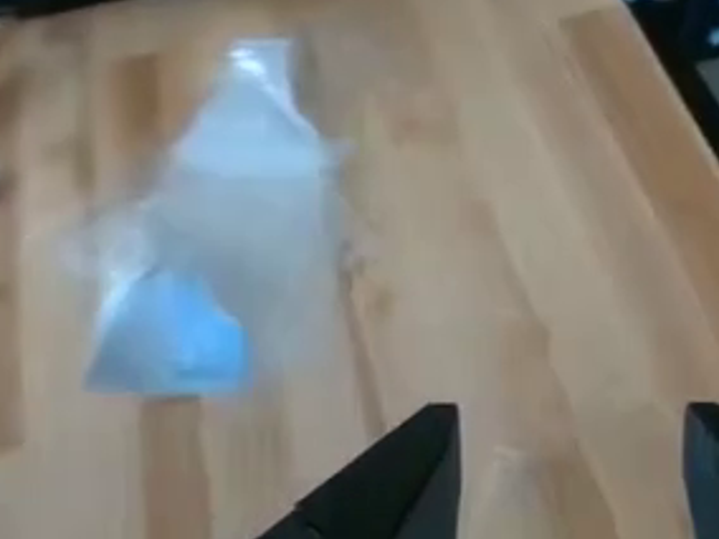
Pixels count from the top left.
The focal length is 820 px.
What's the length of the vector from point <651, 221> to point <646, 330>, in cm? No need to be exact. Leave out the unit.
7
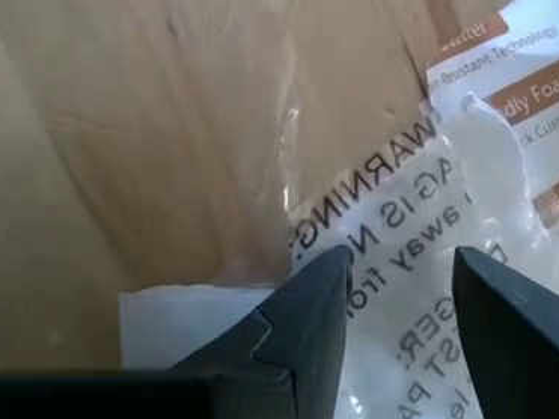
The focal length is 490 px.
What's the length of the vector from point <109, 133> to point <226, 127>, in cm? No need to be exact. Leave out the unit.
2
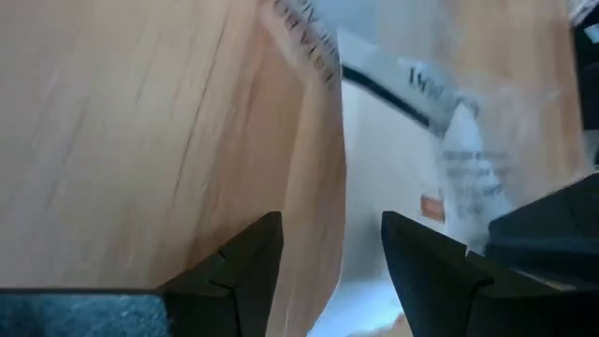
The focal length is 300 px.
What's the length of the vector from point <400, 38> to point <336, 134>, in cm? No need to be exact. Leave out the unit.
7
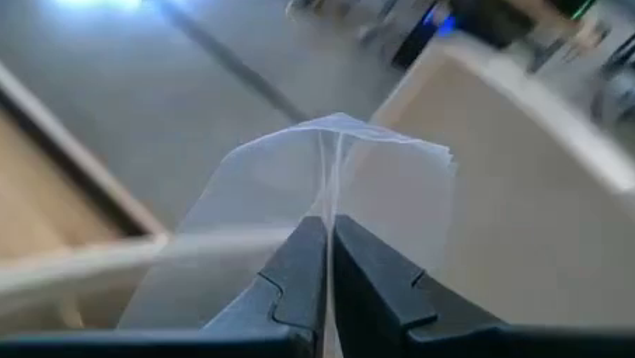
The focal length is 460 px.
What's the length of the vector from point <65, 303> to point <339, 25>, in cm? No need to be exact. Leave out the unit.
314
